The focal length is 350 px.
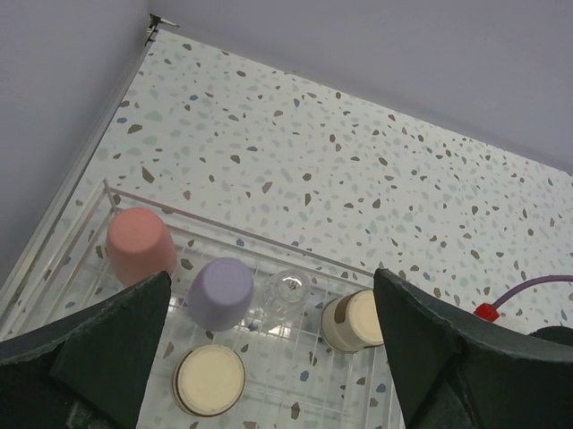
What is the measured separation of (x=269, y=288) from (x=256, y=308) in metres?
0.088

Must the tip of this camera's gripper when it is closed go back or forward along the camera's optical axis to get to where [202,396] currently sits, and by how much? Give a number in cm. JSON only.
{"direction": "forward", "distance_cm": 18.2}

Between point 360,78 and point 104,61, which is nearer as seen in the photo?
point 104,61

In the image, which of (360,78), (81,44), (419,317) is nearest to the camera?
(419,317)

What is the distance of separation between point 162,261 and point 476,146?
738 millimetres

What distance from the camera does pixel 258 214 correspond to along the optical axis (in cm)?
57.1

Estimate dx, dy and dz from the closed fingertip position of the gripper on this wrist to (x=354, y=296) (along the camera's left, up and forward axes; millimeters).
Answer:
(-83, -71, 274)

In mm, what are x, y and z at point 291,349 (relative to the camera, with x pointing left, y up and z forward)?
(1, -189, 499)

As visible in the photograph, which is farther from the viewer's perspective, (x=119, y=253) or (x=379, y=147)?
(x=379, y=147)

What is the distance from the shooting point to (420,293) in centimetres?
11.2

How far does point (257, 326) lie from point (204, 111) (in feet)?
1.264

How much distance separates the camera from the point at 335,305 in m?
0.454

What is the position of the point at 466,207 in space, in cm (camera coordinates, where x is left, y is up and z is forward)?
(-35.6, 2.0, 71.1)

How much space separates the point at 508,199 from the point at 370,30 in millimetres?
464

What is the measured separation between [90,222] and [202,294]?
0.250 metres

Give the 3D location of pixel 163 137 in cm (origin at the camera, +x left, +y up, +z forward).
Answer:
(21.5, 13.4, 58.1)

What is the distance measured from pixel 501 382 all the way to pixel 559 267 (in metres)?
0.838

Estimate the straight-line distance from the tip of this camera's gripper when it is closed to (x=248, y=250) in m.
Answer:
0.395

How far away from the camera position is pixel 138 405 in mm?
114

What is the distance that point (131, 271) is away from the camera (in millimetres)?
378

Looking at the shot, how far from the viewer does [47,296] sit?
440mm

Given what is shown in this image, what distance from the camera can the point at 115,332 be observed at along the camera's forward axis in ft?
0.325

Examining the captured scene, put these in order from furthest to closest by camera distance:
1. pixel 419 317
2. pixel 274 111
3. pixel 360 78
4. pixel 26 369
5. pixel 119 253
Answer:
pixel 360 78
pixel 274 111
pixel 119 253
pixel 419 317
pixel 26 369

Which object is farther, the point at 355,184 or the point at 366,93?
the point at 366,93

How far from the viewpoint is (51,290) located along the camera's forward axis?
0.445 m

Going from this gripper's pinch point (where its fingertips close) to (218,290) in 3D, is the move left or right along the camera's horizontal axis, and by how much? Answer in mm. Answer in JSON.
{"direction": "left", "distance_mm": 67}

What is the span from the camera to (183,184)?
1.825 ft
